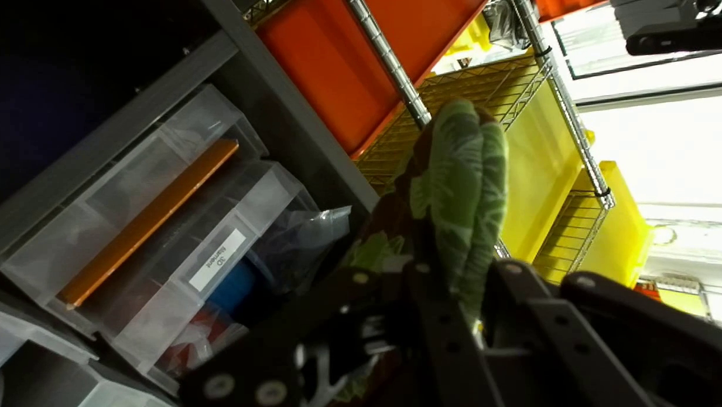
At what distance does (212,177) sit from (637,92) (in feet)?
10.162

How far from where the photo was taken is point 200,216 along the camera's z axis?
0.513 m

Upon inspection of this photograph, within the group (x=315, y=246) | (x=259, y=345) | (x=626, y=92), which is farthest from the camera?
(x=626, y=92)

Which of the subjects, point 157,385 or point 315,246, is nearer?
point 157,385

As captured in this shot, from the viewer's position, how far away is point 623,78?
2.784 m

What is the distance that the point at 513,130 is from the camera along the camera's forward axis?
2.619 ft

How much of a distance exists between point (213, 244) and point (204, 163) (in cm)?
9.1

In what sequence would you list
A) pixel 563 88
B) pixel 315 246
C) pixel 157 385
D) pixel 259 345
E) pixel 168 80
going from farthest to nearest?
pixel 563 88
pixel 315 246
pixel 157 385
pixel 168 80
pixel 259 345

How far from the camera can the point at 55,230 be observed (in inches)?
15.68

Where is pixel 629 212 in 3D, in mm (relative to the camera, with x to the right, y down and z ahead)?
(662, 22, 1052)

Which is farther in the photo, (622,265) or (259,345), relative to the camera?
(622,265)

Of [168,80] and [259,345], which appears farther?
[168,80]

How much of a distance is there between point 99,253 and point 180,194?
0.300 feet

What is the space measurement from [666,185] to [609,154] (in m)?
0.432

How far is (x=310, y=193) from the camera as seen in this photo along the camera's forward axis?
572mm

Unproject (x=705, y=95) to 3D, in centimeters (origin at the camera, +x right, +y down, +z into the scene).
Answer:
(201.8, -62.9, 248.9)

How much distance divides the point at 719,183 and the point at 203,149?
348.6cm

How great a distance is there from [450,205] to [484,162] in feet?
0.056

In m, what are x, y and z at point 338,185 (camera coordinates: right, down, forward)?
(-0.027, -0.022, 0.520)

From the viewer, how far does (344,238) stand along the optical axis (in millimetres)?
593

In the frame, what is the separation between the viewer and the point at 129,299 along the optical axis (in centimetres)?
45.7

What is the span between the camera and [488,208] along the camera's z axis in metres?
0.129

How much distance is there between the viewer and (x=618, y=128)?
298.9cm
